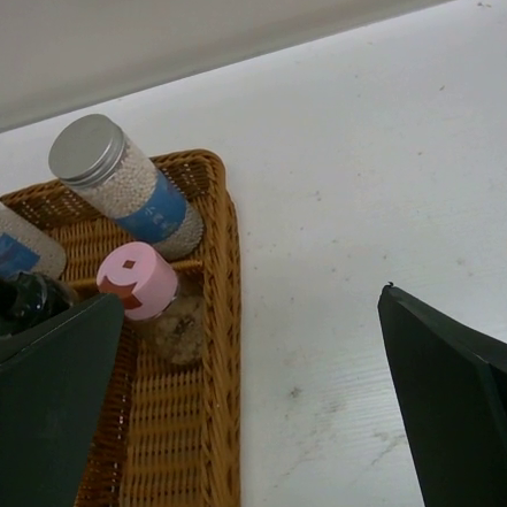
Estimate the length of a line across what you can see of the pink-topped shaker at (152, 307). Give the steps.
Physical size ≈ 5.4 cm
Edges: (132, 327), (186, 277)
Apparent size = √((186 − 132)² + (327 − 277)²) = 74 px
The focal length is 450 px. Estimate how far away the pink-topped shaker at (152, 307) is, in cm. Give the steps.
Distance = focal length × physical size / apparent size = 450 × 5.4 / 74 = 32.8 cm
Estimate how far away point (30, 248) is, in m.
0.432
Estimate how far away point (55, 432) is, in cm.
10.2
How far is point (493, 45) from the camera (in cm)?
48.2
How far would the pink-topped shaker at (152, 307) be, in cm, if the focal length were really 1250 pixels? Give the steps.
Distance = focal length × physical size / apparent size = 1250 × 5.4 / 74 = 91.2 cm
